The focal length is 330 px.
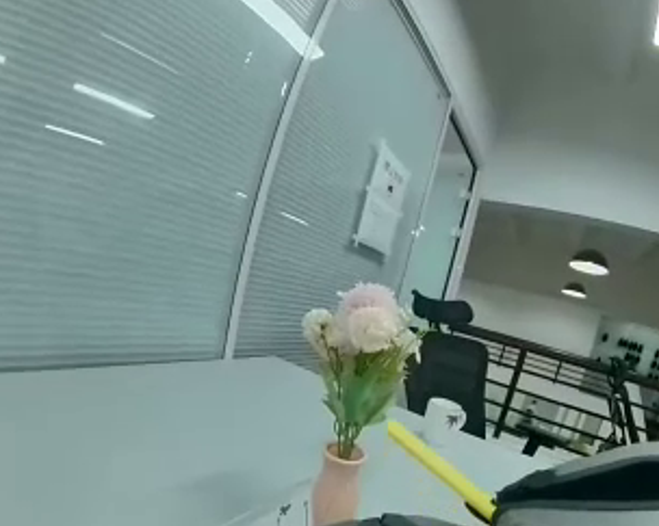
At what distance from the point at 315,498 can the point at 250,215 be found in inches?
34.82

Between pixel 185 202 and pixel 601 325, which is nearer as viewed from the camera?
pixel 185 202

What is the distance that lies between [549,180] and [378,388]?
117.43 inches

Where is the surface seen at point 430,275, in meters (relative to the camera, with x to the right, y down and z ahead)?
(0.758, 0.081, 2.424)

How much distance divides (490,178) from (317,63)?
7.250ft

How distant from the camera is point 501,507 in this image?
99 mm

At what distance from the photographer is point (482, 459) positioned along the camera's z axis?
561 mm

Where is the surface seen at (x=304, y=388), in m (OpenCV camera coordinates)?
(-0.076, 0.338, 0.853)

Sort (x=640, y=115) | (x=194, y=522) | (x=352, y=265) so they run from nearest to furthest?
(x=194, y=522) < (x=352, y=265) < (x=640, y=115)

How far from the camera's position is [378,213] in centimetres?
159.1

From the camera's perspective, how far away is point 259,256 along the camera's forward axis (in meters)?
1.091

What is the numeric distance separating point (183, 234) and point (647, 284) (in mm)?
4609

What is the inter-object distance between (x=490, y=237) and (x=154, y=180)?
4225 millimetres

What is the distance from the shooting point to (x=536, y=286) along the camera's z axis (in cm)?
368.1

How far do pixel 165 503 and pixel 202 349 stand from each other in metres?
0.653

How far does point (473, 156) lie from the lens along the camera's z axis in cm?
262.8

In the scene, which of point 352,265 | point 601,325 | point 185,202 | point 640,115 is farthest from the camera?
point 601,325

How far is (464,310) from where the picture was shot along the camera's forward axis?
5.041 ft

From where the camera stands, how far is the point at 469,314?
1.524 metres

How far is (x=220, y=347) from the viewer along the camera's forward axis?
992 millimetres

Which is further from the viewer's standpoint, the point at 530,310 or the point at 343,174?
the point at 530,310

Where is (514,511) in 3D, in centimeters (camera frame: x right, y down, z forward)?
(7.3, 9.8, 9.2)

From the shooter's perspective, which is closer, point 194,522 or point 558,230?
point 194,522
